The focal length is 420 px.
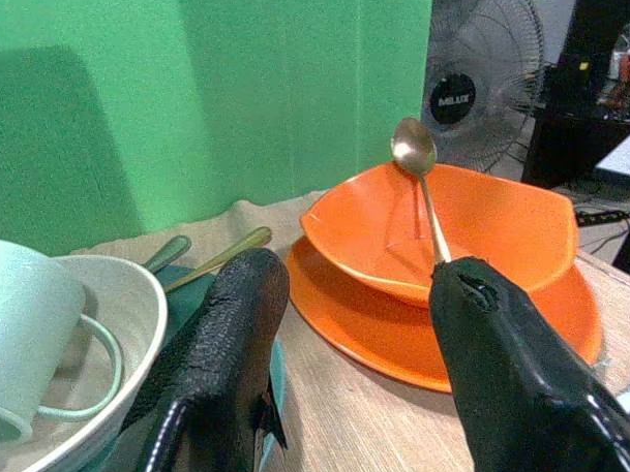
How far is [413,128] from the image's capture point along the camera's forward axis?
0.36 metres

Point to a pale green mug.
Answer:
(30,334)

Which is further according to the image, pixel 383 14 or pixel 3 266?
pixel 383 14

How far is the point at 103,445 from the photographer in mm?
183

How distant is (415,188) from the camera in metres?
0.35

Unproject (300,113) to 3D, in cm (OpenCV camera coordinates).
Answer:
(-1.4, -11.7, 40.0)

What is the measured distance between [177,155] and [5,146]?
12.5 cm

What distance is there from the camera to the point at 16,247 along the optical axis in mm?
202

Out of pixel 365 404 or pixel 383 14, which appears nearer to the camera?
pixel 365 404

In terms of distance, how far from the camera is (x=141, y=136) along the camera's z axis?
35.5 cm

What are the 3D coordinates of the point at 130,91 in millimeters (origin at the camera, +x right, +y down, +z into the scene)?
(-147, -115, 336)

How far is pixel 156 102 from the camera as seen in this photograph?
34.7 centimetres

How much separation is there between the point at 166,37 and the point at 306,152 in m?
0.16

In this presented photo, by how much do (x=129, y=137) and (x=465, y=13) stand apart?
0.59m

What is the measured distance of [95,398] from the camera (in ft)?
0.72

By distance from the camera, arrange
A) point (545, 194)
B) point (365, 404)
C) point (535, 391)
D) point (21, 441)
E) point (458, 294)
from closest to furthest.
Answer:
1. point (535, 391)
2. point (458, 294)
3. point (21, 441)
4. point (365, 404)
5. point (545, 194)

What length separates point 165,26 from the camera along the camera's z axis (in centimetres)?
32.5

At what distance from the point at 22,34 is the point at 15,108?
0.05m
